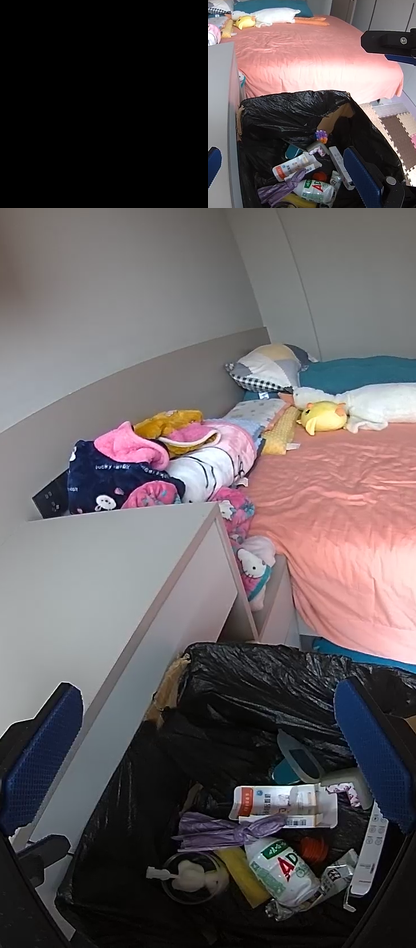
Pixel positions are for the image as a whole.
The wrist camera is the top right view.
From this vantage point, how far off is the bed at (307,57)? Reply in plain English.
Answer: Along the camera's viewing axis, the bed at (307,57) is 97.6 cm out.
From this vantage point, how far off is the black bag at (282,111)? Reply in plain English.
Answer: Along the camera's viewing axis, the black bag at (282,111) is 39.9 cm out.
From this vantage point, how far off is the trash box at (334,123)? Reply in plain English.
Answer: Along the camera's viewing axis, the trash box at (334,123) is 51.6 cm out.
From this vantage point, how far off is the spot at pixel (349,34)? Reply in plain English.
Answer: Along the camera's viewing axis, the spot at pixel (349,34) is 150.2 cm out.
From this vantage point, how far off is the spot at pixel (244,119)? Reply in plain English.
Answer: Along the camera's viewing axis, the spot at pixel (244,119) is 35.8 cm out.
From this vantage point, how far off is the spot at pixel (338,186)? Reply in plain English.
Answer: Along the camera's viewing axis, the spot at pixel (338,186) is 41.3 cm out.
